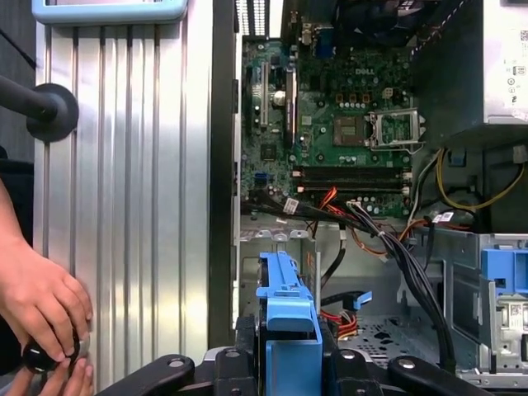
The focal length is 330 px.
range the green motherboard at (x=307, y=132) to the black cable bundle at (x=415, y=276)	22.8 cm
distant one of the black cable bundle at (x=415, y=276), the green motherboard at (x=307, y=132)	the green motherboard
